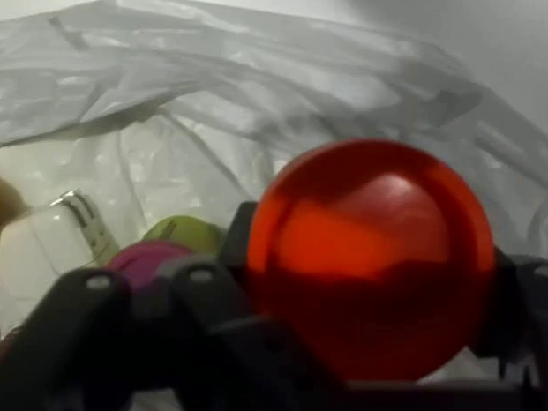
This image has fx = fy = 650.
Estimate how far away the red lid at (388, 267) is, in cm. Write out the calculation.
Real size ~ 5.3 cm
Endpoints: (279, 175), (473, 340)
Size in pixels = sqrt((473 - 279)**2 + (340 - 175)**2) = 255 px
Distance from the camera = focal length * real size / size in pixels = 650 * 5.3 / 255 = 13.5 cm
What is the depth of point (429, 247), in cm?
13.7
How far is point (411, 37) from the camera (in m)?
0.266
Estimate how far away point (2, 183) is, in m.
0.300
